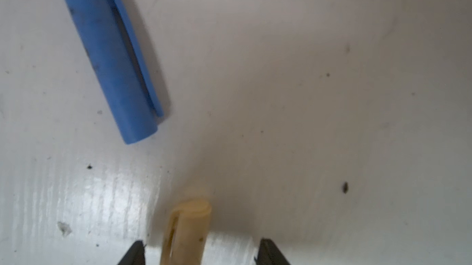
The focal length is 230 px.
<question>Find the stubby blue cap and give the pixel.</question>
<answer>(x=111, y=52)</answer>
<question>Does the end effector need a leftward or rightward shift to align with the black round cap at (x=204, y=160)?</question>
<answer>Not in frame</answer>
